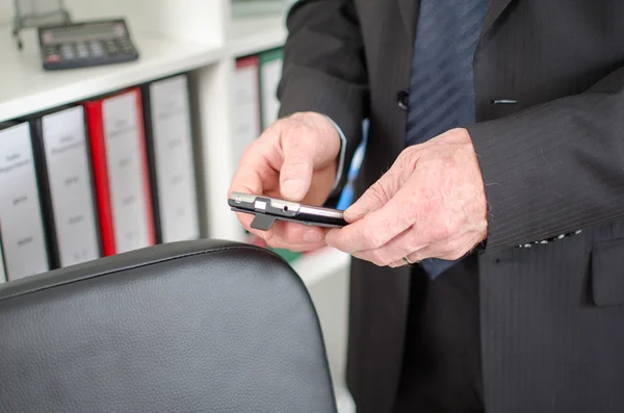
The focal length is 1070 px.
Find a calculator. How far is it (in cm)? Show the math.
Position in the image: (85, 44)
Opposite edges: (40, 47), (132, 42)
Apparent span = √((132 − 40)² + (47 − 42)²) = 92 px
Actual span ≈ 13.7 cm
Distance from the camera = focal length × actual span / apparent span = 1070 × 13.7 / 92 = 159.3 cm
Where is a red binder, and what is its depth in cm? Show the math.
Position in the image: (120, 171)
Opposite edges: (113, 94), (128, 250)
Apparent span = √((128 − 113)² + (250 − 94)²) = 157 px
Actual span ≈ 23.5 cm
Distance from the camera = focal length × actual span / apparent span = 1070 × 23.5 / 157 = 160.2 cm
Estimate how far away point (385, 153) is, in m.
1.475
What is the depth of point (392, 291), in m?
1.523
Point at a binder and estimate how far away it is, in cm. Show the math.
Position in the image: (172, 159)
Opposite edges: (165, 78), (178, 240)
Apparent span = √((178 − 165)² + (240 − 78)²) = 163 px
Actual span ≈ 25.7 cm
Distance from the camera = focal length × actual span / apparent span = 1070 × 25.7 / 163 = 168.7 cm
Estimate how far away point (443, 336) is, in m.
1.525
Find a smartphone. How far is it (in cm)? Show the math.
Position in the image: (283, 211)
Opposite edges: (228, 203), (345, 221)
Apparent span = √((345 − 228)² + (221 − 203)²) = 118 px
Actual span ≈ 13.4 cm
Distance from the camera = focal length × actual span / apparent span = 1070 × 13.4 / 118 = 121.5 cm
